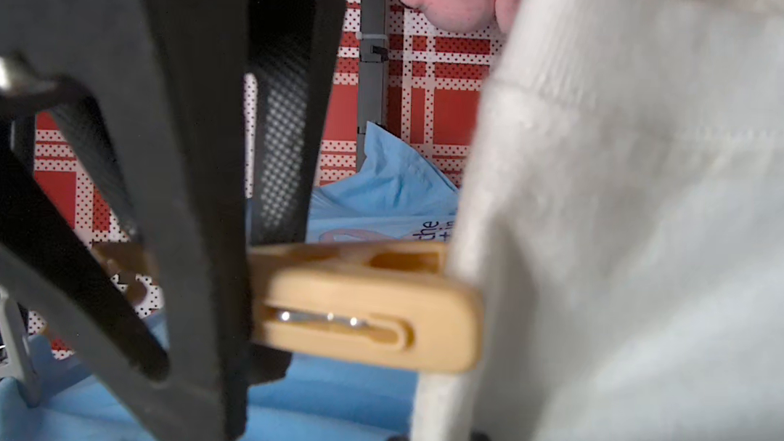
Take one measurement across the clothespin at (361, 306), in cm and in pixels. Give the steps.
Actual size ≈ 3.7 cm
Endpoints: (252, 306), (480, 306)
Size in the image = 480 - 252 = 228 px
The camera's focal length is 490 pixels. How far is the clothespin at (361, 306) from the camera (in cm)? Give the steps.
Depth = focal length × actual size / size in the image = 490 × 3.7 / 228 = 8.0 cm
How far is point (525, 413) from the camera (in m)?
0.088
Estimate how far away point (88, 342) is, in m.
0.079
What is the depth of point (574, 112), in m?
0.070
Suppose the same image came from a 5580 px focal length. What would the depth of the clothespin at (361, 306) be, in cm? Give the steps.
Depth = focal length × actual size / size in the image = 5580 × 3.7 / 228 = 90.6 cm
